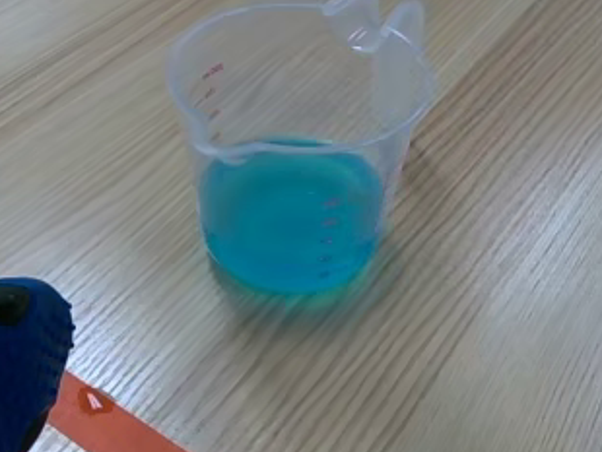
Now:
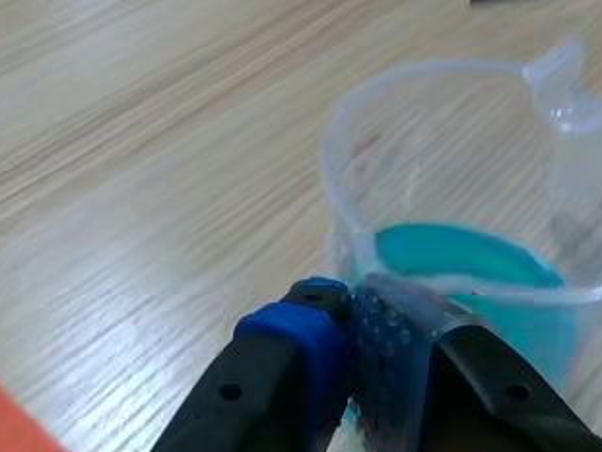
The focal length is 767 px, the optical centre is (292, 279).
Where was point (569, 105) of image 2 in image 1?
[362, 32]
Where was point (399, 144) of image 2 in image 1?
[239, 72]
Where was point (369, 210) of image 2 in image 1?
[225, 126]
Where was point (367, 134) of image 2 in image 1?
[212, 64]
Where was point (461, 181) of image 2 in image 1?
[294, 100]
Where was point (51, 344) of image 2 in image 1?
out of view
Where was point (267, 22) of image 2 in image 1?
out of view
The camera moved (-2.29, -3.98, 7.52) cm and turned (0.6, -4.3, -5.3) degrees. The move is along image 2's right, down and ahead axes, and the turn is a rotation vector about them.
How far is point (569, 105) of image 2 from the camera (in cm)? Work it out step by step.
Same point in image 1: (362, 32)
Lens distortion: small
Corrected for the turn = (362, 32) rotated by (-0.6, 4.3, 5.3) degrees = (443, 48)
Disparity in x = 443 − 569 = -126 px
Pixels from centre = 443 − 292 = 151 px
Depth = (focal length × move right − pixels from centre × move ahead) / disparity = (767 × (-2.29) − 151 × 7.52) / (-126) = (-1756.43 − 1135.52) / (-126) = -2891.95 / (-126) = 23.0 cm
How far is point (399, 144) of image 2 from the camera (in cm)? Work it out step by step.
Same point in image 1: (239, 72)
Lens distortion: small
Corrected for the turn = (239, 72) rotated by (-0.6, 4.3, 5.3) degrees = (316, 80)
Disparity in x = 316 − 399 = -83 px
Pixels from centre = 316 − 292 = 24 px
Depth = (focal length × move right − pixels from centre × move ahead) / disparity = (767 × (-2.29) − 24 × 7.52) / (-83) = (-1756.43 − 180.48) / (-83) = -1936.91 / (-83) = 23.3 cm
